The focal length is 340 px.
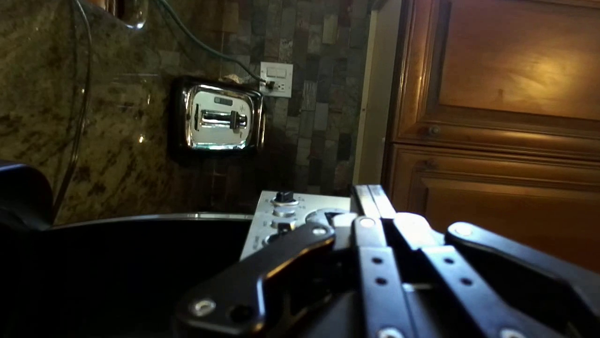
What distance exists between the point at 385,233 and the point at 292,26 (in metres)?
1.169

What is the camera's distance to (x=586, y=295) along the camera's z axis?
0.090 m

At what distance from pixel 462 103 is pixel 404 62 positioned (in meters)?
0.175

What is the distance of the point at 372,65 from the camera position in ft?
3.672

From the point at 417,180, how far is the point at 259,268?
799 millimetres

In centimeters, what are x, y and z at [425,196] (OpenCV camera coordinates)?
(30.3, 6.6, 84.7)

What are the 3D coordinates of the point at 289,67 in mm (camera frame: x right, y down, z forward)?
(-43, -353, 1186)

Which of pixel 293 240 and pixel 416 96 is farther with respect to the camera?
pixel 416 96

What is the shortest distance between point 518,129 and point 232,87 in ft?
2.285

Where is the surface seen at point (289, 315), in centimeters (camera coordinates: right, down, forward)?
(-0.4, 4.6, 11.0)

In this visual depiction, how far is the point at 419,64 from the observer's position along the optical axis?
2.695ft

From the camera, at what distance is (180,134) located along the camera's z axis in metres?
0.689

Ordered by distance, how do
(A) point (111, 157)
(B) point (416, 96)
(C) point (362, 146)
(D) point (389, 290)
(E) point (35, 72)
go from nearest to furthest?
(D) point (389, 290), (E) point (35, 72), (A) point (111, 157), (B) point (416, 96), (C) point (362, 146)

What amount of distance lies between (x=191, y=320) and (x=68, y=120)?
0.383 metres

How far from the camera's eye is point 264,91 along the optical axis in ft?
3.897

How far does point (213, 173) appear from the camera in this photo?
1.195 metres

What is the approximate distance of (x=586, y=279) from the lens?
0.313 ft

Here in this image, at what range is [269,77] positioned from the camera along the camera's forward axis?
1185 millimetres

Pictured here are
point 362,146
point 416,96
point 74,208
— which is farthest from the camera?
point 362,146

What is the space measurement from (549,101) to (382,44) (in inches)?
17.86

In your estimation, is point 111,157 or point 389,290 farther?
point 111,157

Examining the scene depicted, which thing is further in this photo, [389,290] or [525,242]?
[525,242]

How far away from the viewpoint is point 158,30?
600 millimetres
